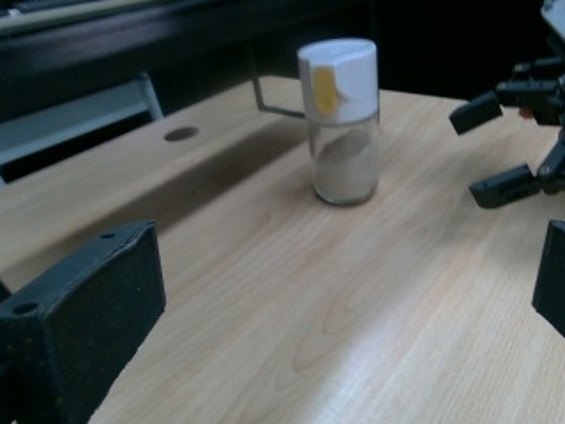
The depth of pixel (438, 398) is 135 mm.
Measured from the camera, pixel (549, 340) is 144 mm away.
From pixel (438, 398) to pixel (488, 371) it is 22 mm.
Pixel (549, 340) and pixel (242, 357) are 125 mm apart.
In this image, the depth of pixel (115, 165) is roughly 358 mm.
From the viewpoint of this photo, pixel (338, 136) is 222 mm away.
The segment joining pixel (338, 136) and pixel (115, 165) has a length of 228 mm.
